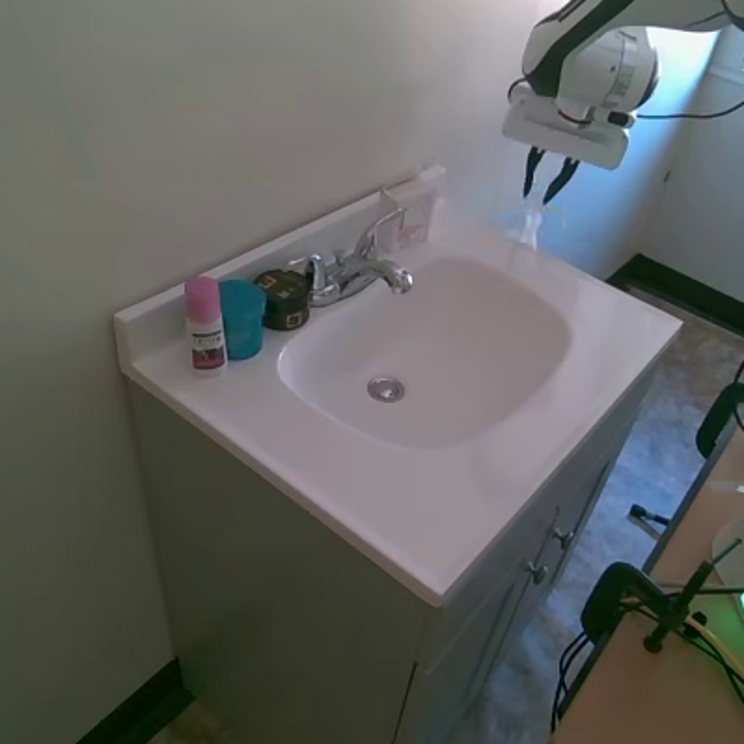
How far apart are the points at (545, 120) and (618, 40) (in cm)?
19.3
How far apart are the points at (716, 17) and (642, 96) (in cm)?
20.2
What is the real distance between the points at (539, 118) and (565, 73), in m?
0.196
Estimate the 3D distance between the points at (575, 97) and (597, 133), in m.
0.177
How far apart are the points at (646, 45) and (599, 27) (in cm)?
15.4
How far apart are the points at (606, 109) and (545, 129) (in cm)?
15.7
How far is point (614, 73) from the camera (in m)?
0.935
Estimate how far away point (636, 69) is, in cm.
93.8
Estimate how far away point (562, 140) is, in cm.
113.4
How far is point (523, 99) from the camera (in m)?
1.097
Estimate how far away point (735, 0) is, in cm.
72.6
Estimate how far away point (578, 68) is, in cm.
92.3
